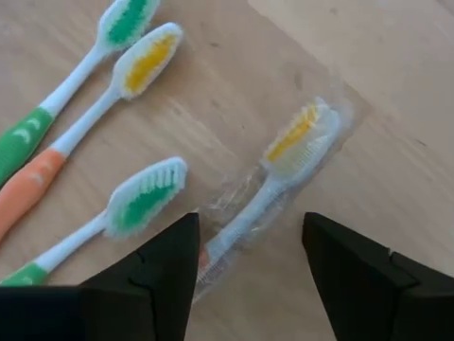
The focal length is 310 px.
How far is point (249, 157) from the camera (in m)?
0.096
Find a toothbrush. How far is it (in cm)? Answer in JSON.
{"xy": [142, 62], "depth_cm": 9.4}
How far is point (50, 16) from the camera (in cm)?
9.8
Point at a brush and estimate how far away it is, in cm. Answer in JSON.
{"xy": [295, 152], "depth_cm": 9.6}
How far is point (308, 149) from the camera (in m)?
0.096
